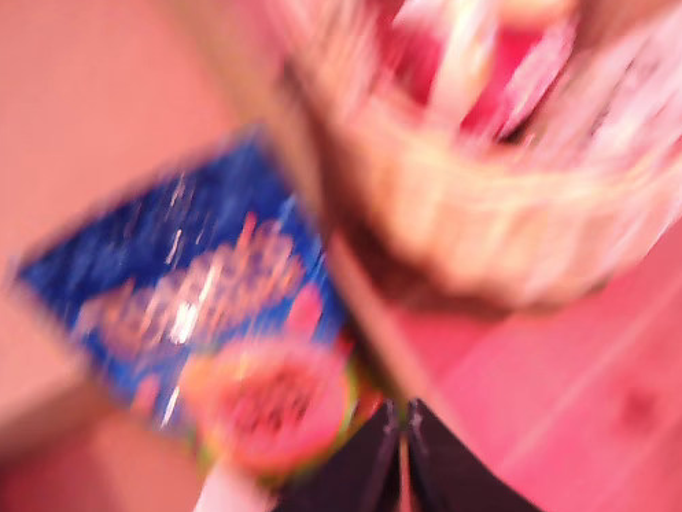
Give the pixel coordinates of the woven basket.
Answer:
(482, 236)

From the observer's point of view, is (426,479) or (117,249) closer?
(426,479)

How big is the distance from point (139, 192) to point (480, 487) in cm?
18.0

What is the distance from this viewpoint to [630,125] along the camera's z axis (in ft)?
0.801

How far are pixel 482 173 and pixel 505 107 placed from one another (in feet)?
0.227

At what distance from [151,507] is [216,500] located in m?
0.053

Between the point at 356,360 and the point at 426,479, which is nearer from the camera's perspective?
the point at 426,479

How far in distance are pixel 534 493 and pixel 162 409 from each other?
0.572 feet

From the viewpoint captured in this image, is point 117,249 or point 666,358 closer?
point 117,249

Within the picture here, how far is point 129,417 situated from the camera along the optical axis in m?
0.316

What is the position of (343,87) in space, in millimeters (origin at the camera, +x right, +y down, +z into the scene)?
(1, -65, 243)

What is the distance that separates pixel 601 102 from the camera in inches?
10.54

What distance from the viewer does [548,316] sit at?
1.052 ft

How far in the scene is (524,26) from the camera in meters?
0.276

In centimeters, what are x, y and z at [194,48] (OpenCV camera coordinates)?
(-6.4, -9.1, 28.4)

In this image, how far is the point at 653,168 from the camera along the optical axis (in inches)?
8.47

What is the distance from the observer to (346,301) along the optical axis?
0.264 metres

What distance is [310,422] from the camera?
0.268 meters
